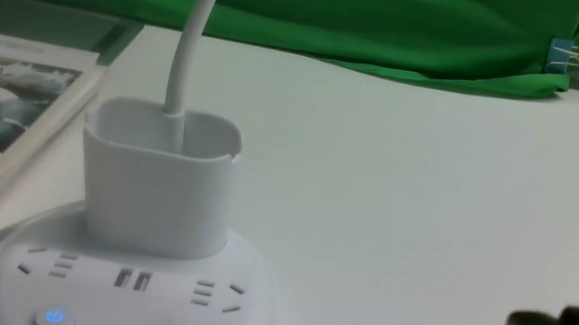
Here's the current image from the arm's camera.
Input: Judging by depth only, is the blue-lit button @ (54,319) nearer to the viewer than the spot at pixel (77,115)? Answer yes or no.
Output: Yes.
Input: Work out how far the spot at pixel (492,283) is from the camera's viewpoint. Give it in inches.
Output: 14.3 inches.
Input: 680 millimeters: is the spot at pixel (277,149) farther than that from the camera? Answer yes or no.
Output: No.
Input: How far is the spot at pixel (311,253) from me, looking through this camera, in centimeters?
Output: 36.3 centimeters.
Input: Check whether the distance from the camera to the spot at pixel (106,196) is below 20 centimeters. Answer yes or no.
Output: No.
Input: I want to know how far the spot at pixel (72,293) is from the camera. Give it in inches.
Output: 11.3 inches.
